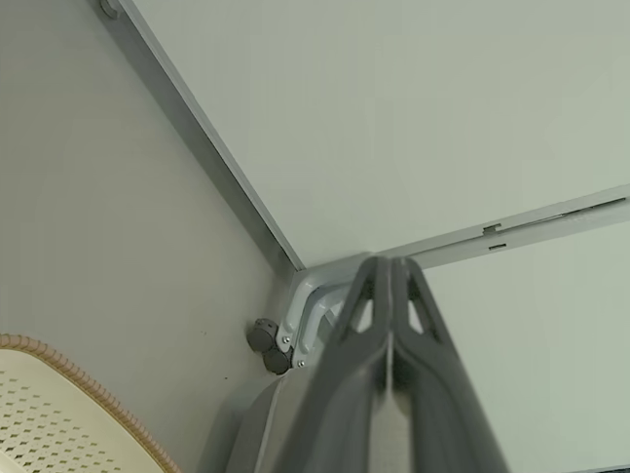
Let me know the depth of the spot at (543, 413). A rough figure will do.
approximately 120cm

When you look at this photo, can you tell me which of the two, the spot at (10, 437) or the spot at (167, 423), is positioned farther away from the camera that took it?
the spot at (167, 423)

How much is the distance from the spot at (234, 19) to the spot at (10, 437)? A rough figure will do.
approximately 60cm

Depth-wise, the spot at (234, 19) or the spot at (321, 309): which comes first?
the spot at (234, 19)

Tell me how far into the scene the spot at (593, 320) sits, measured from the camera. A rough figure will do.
approximately 98cm

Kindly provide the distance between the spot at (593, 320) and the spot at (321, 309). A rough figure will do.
approximately 59cm

